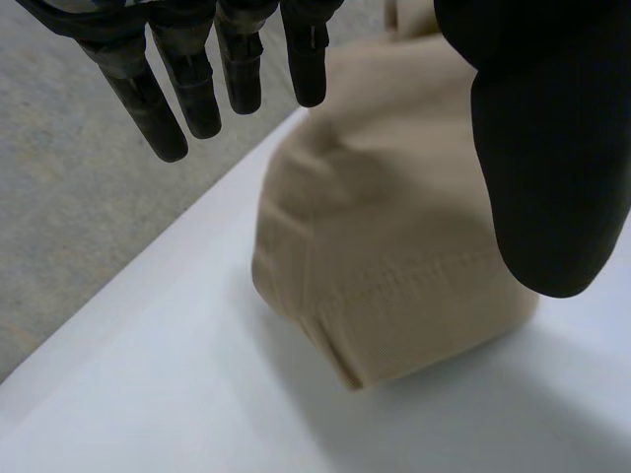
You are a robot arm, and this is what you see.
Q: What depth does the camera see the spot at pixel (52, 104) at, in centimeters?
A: approx. 42.7 centimeters
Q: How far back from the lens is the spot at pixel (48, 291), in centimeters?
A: approx. 47.1 centimeters
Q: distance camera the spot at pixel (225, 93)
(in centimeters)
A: approx. 50.5 centimeters
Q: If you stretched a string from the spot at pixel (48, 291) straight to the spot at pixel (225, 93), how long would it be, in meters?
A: approx. 0.332 meters
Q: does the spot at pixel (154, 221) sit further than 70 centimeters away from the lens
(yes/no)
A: no
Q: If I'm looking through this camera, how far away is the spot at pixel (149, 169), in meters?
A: approx. 0.489 meters
